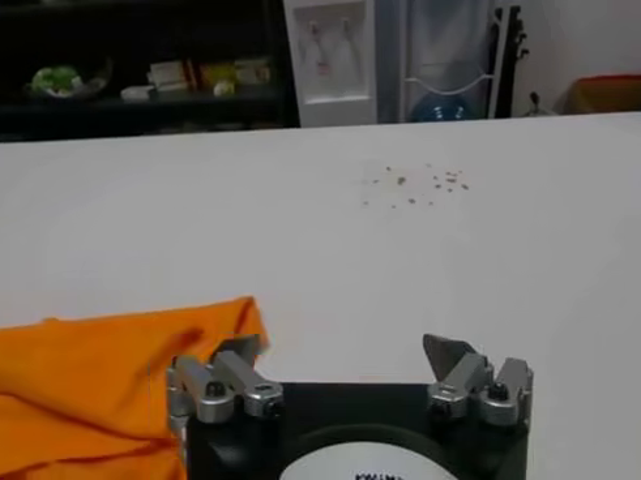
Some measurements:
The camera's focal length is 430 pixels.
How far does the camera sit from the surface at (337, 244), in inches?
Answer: 16.6 inches
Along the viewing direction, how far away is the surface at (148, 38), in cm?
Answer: 186.1 centimeters
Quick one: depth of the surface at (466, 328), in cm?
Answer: 32.7 centimeters
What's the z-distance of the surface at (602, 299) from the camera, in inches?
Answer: 13.2 inches
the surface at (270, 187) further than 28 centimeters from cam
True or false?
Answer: true
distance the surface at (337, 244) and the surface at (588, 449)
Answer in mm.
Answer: 252 millimeters
